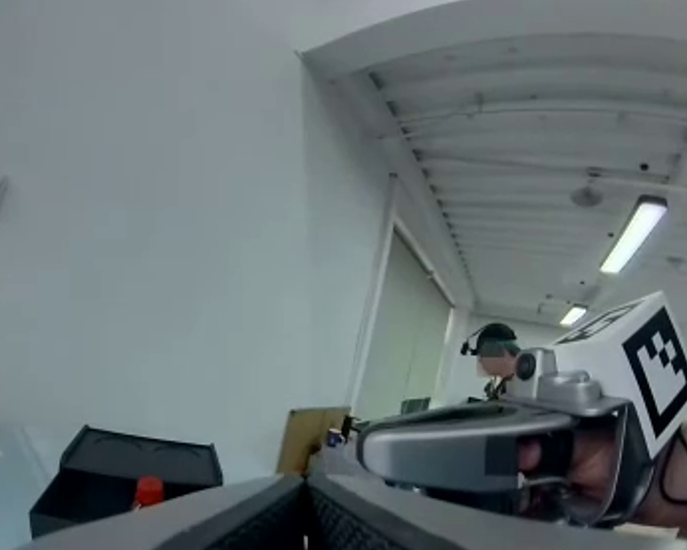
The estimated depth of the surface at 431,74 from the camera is 63.0 in.
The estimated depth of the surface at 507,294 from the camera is 181.3 in.
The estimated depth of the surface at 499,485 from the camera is 4.4 in.
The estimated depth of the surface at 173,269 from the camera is 34.3 in.
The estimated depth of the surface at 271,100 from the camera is 48.1 in.
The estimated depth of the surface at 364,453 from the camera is 5.1 in.
